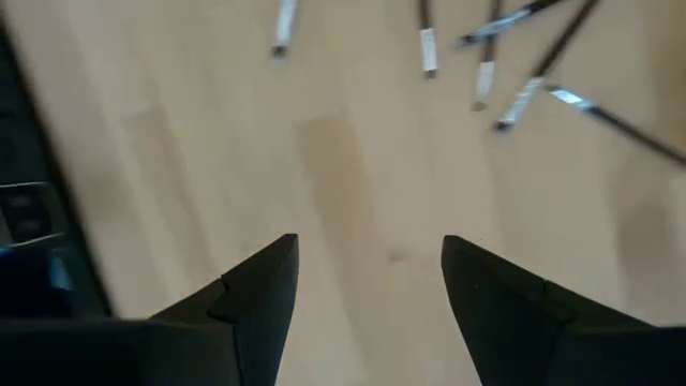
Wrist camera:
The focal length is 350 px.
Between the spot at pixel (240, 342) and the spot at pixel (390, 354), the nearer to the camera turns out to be the spot at pixel (240, 342).
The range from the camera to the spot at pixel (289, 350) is 29.7 cm.
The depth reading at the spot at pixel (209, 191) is 28.0 cm.
